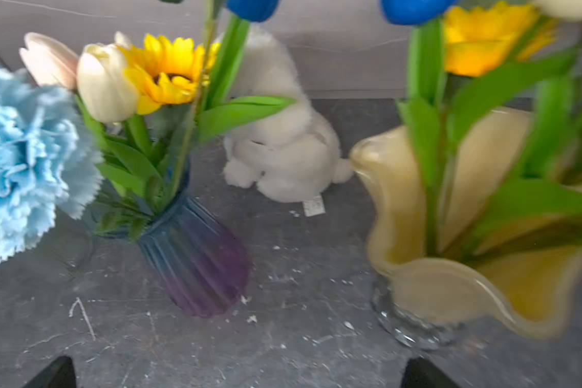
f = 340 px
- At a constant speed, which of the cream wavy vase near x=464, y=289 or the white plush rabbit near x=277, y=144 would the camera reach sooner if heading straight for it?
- the cream wavy vase
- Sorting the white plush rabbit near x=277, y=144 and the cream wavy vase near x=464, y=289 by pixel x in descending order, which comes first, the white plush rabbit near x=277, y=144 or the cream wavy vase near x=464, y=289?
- the cream wavy vase
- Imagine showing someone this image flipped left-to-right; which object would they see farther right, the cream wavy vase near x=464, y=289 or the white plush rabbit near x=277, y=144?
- the white plush rabbit
